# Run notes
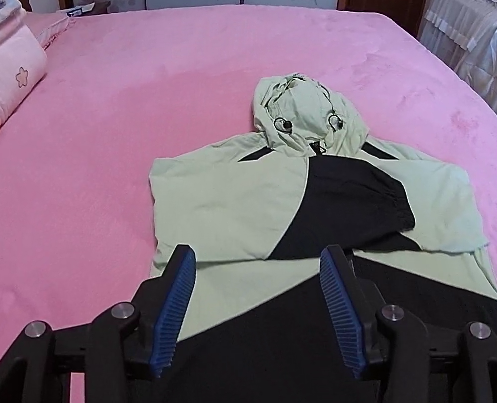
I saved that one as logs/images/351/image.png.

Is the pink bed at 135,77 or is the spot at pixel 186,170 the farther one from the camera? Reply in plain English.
The pink bed at 135,77 is further away.
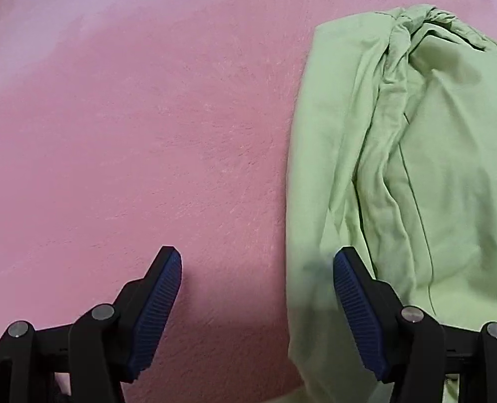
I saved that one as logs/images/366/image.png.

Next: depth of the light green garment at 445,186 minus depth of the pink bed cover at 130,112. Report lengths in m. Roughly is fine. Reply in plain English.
My estimate is -0.06 metres.
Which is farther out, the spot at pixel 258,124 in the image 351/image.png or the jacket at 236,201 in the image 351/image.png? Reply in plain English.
The spot at pixel 258,124 in the image 351/image.png is farther.
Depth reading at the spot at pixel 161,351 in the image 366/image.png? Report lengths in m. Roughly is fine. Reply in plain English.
Looks like 0.12 metres.
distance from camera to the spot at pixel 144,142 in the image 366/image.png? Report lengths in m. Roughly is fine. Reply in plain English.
I'd estimate 0.17 metres.
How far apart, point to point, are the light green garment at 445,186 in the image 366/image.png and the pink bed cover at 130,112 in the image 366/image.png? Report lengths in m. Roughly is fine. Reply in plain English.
Estimated: 0.18 metres.
